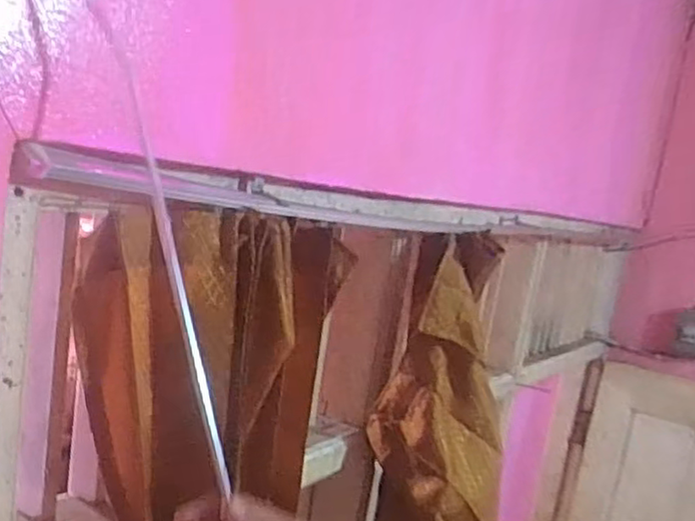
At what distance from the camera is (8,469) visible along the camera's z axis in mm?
473

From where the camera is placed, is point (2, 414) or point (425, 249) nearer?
point (2, 414)

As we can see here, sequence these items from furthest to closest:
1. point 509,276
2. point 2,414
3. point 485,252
1. point 509,276
2. point 485,252
3. point 2,414

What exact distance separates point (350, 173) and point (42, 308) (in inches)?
15.33

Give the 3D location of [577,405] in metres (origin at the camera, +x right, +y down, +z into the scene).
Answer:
(0.652, 0.436, 2.198)

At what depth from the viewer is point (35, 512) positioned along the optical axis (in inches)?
22.17

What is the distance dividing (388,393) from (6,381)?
0.58 m

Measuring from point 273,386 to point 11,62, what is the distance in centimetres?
37.4

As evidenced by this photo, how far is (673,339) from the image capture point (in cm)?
222.6

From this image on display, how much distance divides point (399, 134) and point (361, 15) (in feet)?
0.50

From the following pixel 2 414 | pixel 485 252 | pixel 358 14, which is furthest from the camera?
pixel 485 252

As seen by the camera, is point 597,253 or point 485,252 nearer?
point 485,252

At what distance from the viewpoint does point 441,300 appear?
959mm

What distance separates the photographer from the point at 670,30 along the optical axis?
2082mm

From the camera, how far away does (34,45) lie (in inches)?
16.26

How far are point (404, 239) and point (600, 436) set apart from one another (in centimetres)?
147.0

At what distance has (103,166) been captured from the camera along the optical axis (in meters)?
0.46

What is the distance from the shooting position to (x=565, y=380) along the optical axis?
86.71 inches

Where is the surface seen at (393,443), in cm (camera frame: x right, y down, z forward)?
(5.7, 25.0, 94.8)

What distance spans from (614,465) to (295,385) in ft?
5.83

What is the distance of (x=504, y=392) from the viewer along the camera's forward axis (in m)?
1.49

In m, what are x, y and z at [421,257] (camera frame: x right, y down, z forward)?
(0.092, -0.002, 0.976)
